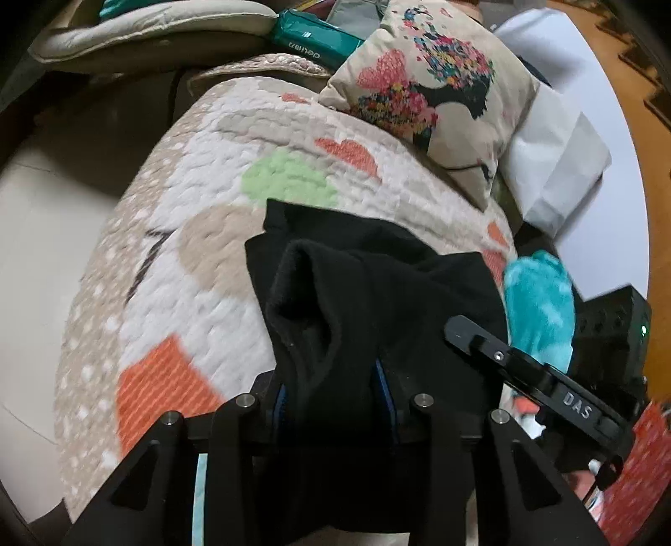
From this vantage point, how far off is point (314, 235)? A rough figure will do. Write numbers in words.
One hundred ninety-two millimetres

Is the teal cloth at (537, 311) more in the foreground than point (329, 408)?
No

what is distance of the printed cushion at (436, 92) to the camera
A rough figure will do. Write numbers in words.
Two hundred ninety-nine millimetres

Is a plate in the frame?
No

